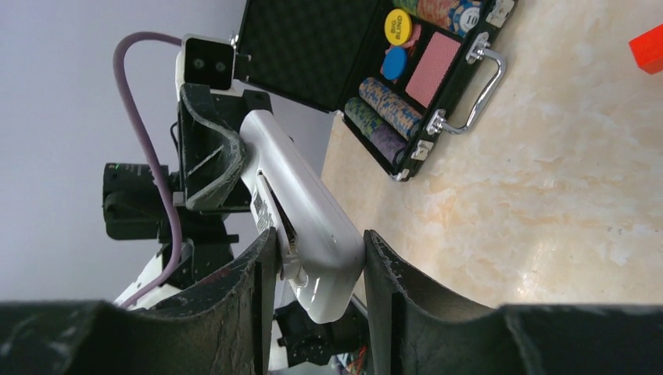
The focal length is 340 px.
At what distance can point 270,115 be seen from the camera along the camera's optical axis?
204 millimetres

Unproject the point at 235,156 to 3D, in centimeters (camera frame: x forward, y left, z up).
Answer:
(18.6, 5.3, 1.8)

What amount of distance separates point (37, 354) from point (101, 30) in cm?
67.1

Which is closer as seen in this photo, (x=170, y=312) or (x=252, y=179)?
(x=170, y=312)

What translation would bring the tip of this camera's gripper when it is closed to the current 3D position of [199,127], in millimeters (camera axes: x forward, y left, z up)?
(99, 93, 66)

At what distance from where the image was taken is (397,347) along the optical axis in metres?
0.070

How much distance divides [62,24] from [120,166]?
39.4 centimetres

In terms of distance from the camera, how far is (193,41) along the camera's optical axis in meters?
0.277

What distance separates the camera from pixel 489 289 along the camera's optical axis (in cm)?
38.4

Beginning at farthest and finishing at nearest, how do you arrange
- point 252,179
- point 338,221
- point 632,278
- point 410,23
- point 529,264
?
point 410,23, point 529,264, point 632,278, point 252,179, point 338,221

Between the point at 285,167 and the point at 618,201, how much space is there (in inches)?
11.67

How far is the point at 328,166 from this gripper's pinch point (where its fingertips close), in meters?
0.584

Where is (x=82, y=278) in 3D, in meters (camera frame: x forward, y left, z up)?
(0.645, 0.481, -0.171)

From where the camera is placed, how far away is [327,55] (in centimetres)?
58.8

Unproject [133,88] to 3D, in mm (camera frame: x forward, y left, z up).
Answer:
(583, 345, 176)

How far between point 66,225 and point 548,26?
0.787m

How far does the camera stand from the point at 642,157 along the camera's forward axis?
275 mm

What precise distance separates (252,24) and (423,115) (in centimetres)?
32.8

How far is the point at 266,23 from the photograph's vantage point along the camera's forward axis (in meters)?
0.555

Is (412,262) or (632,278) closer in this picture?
(632,278)

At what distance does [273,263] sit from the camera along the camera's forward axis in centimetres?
11.1

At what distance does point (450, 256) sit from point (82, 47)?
2.112 ft

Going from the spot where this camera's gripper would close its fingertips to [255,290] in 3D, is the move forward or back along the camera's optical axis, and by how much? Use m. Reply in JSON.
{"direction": "back", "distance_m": 0.057}

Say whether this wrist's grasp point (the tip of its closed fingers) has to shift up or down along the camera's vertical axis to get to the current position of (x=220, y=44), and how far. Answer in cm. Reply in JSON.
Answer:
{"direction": "up", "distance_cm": 14.5}

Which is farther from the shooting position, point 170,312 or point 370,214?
point 370,214

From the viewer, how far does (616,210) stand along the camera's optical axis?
28.7 cm

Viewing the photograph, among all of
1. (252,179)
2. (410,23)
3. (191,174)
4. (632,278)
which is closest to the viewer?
(252,179)
